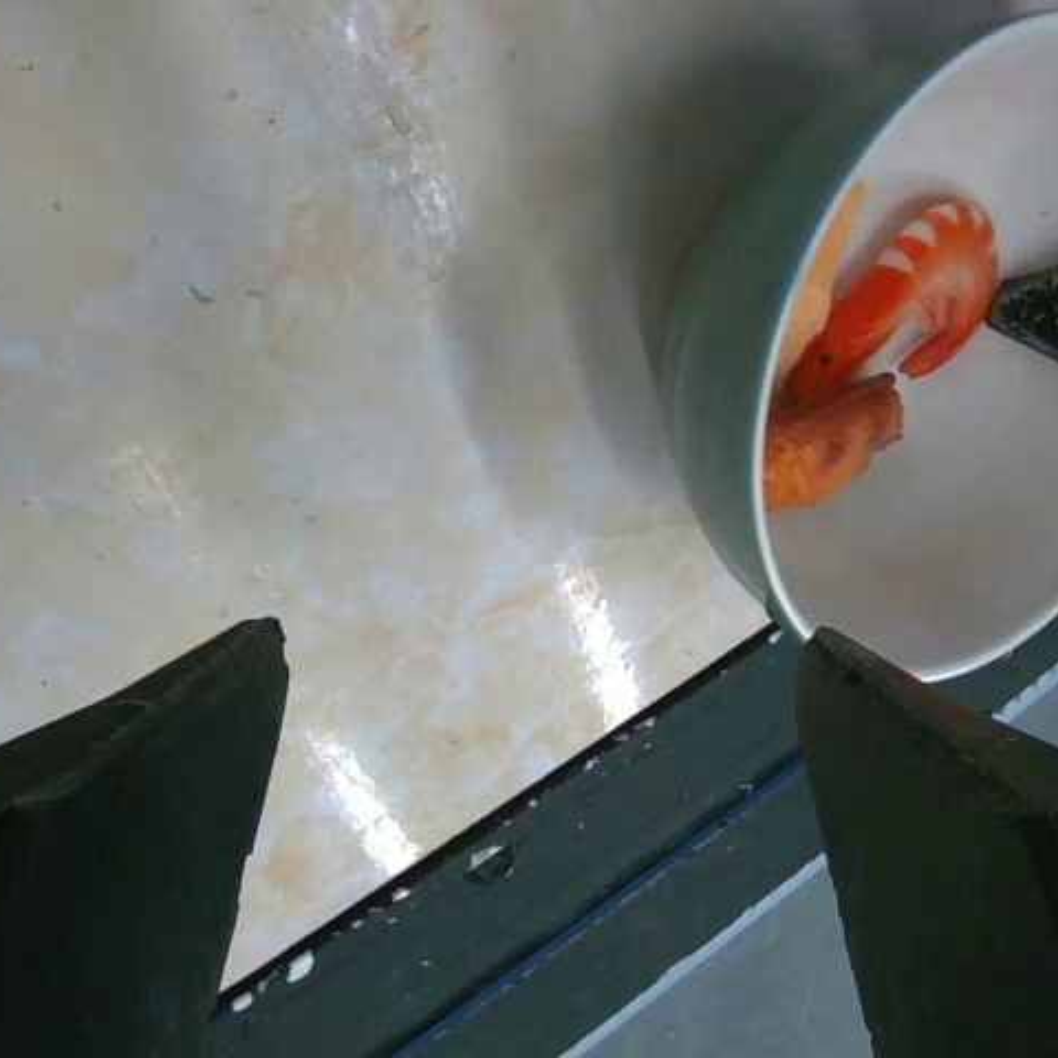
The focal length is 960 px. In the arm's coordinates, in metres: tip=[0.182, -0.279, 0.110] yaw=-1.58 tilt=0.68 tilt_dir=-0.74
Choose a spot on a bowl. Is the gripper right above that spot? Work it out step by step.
Bowl: at (1043, 120)
Spot straight below the gripper: (336, 475)
Gap right in the image ≈ 0.173 m
Gap up in the image ≈ 0.082 m
Image right, in the arm's axes = (cos(yaw), sin(yaw)) = (cos(-1.58), sin(-1.58)) = (-0.009, -1.000)
Image up, in the arm's axes = (-sin(yaw), cos(yaw)) = (1.000, -0.009)
Move = gap right * image right + gap up * image up = 0.173 * (-0.009, -1.000) + 0.082 * (1.000, -0.009) = (0.080, -0.174) m
Goal = tip + move = (0.182, -0.279) + (0.080, -0.174) = (0.262, -0.453) m
Distance to move = sqrt(0.080^2 + (-0.174)^2) = 0.192 m
Lined up (within 0.02 m)? 0.192 >= 0.02, so no
